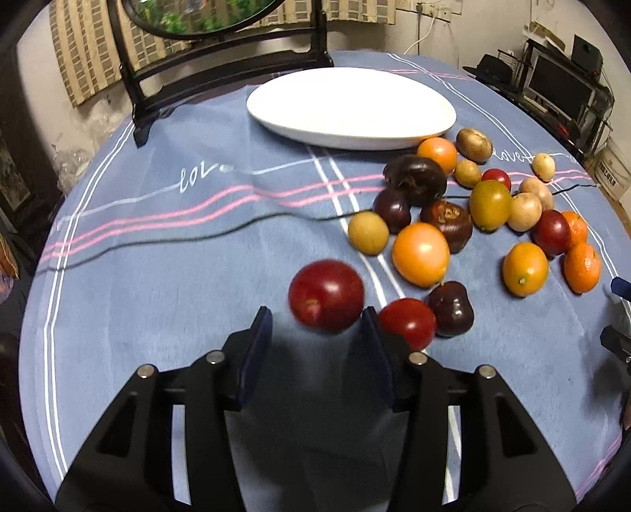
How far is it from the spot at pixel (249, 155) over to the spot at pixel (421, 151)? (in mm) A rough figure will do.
168mm
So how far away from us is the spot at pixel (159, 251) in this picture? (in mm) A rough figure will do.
160mm
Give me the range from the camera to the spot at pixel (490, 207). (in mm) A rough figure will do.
148mm
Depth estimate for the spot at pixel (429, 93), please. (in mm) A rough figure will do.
265mm
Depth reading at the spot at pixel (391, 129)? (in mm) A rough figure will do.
241mm
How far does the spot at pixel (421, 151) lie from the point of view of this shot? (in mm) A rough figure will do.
186mm
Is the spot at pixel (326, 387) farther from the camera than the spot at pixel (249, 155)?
no
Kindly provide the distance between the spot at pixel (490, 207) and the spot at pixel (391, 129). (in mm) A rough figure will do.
147mm
